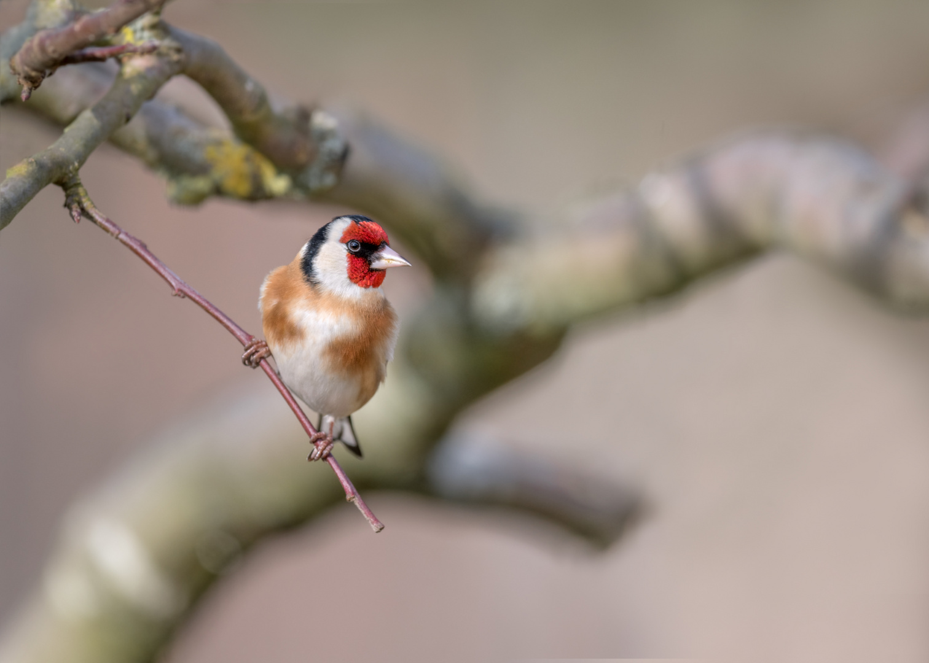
What is the depth value of the bird?
22.3 in

What is the distance between the thin twig at x=185, y=290 and pixel x=285, y=347, measured point to point?
3.8 in

Give the depth of the thin twig relative to the camera.
18.4 in

Is distance camera to pixel x=285, y=347 smaller than 40 in? Yes or no?
yes

i need the depth for pixel x=38, y=175
20.5 in

